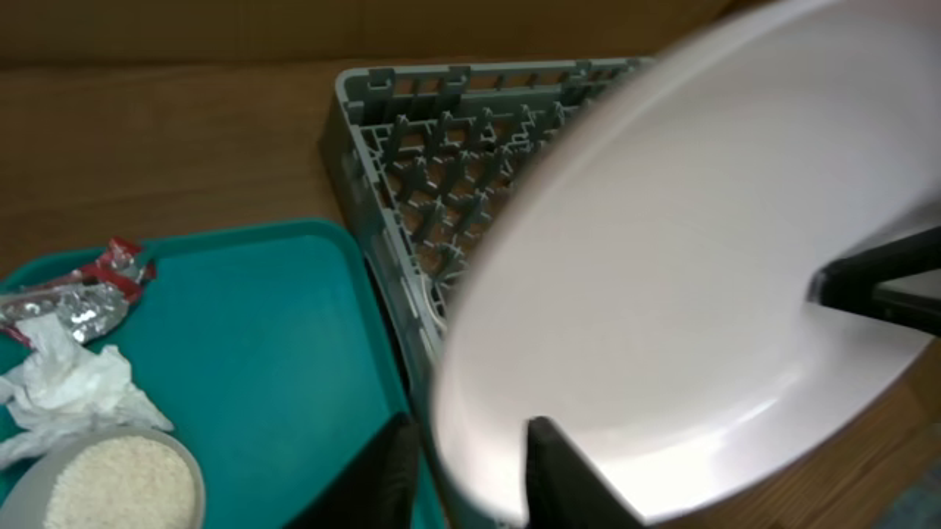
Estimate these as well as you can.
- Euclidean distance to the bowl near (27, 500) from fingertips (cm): 40.7
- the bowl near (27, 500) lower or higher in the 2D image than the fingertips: lower
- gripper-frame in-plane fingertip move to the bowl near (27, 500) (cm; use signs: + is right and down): [-30.8, 21.9]
